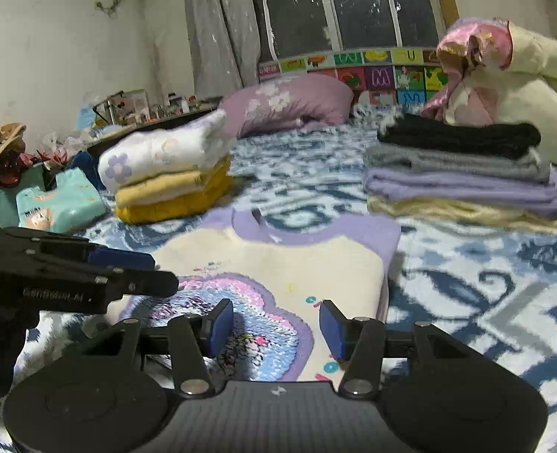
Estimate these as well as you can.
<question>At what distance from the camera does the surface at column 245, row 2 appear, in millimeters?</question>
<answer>1384</answer>
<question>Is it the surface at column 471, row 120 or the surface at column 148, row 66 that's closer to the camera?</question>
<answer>surface at column 471, row 120</answer>
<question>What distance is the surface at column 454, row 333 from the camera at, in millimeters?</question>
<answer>156</answer>
